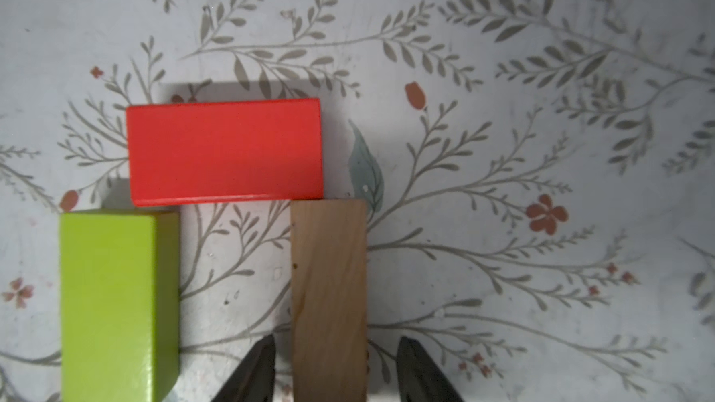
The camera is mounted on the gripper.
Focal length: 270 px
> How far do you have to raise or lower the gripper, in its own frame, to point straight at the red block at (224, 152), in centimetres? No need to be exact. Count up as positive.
6
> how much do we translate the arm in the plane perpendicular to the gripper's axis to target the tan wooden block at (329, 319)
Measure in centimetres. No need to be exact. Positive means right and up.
[0, 2]
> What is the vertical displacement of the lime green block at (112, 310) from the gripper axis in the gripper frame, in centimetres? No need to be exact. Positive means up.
2
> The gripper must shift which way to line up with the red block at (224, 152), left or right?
left
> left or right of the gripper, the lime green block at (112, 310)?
left
